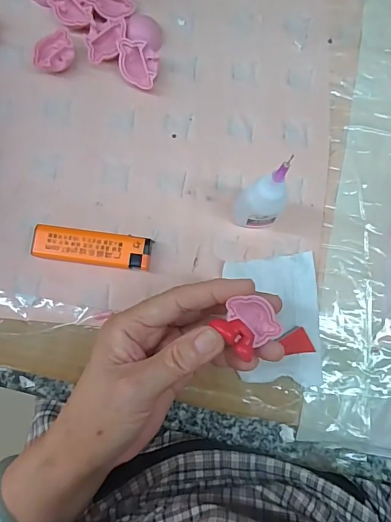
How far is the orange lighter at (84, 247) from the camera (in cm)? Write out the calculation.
Edges: (32, 241), (150, 256)
True size ≈ 8.3 cm
Apparent size = √((150 − 32)² + (256 − 241)²) = 119 px
Focal length ≈ 420 px
Depth = focal length × true size / apparent size = 420 × 8.3 / 119 = 29.3 cm
